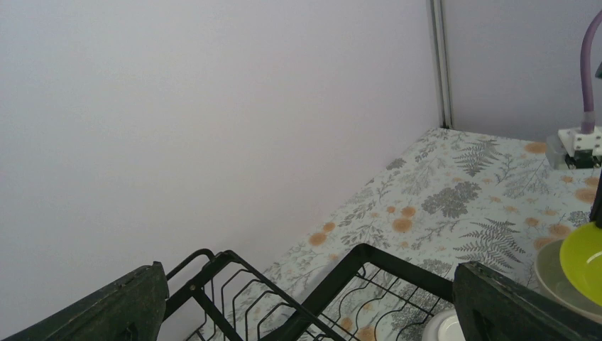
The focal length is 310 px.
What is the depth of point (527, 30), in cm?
65.0
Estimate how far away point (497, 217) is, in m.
0.566
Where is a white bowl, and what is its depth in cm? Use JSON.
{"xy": [556, 288], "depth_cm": 38.1}
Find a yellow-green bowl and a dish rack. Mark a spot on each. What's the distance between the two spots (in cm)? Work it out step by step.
Yellow-green bowl: at (582, 245), depth ≈ 37.0 cm
Dish rack: at (377, 298), depth ≈ 51.1 cm
Offset in the image plane ≈ 24.8 cm
Depth offset = 51.1 - 37.0 = 14.1 cm
Total distance = √(offset in the image plane² + depth offset²) = √(24.8² + 14.1²) = 28.5 cm
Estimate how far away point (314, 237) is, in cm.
68.1
